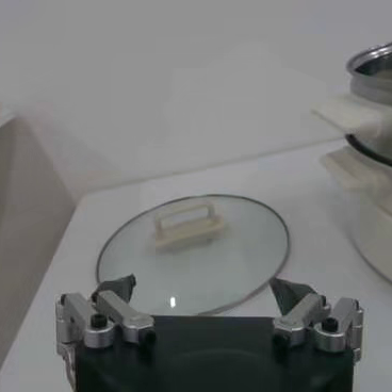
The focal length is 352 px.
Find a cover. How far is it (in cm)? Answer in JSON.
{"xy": [192, 251], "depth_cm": 50.0}
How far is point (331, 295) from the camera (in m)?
0.39
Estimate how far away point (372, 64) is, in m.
0.40
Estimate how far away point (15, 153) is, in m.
0.71
